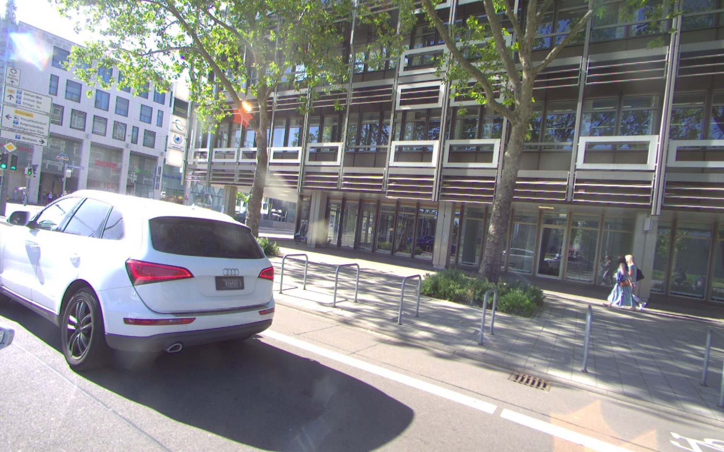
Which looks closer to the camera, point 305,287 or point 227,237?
point 227,237

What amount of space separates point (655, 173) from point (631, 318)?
583 cm

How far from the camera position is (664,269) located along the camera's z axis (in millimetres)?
18069

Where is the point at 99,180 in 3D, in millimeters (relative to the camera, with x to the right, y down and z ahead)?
(-40346, -8087, 56803)

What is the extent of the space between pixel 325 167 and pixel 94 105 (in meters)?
49.9

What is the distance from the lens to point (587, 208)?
14.5 meters

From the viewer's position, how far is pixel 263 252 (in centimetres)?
419

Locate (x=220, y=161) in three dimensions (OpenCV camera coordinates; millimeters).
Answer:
(-8801, -4442, 22871)

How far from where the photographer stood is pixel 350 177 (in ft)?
59.1

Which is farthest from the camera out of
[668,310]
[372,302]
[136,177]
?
[136,177]

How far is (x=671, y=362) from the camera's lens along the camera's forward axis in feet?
21.1

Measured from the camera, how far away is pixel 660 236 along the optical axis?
50.5 feet

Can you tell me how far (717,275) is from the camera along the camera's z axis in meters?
17.1

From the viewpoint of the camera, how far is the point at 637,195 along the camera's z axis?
12297 millimetres

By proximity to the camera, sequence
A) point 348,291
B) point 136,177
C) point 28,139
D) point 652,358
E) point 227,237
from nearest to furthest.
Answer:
point 227,237
point 652,358
point 348,291
point 28,139
point 136,177

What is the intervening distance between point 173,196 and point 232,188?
48.1 metres

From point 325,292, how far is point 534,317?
5.10m

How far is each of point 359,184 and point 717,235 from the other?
47.4 feet

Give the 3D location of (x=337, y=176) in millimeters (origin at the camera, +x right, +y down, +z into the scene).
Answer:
(-1305, -2839, 18492)

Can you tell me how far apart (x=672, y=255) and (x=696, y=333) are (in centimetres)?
748

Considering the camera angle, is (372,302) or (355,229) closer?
(372,302)

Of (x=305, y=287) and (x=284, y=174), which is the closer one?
(x=305, y=287)

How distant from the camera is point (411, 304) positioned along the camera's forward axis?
8934 mm
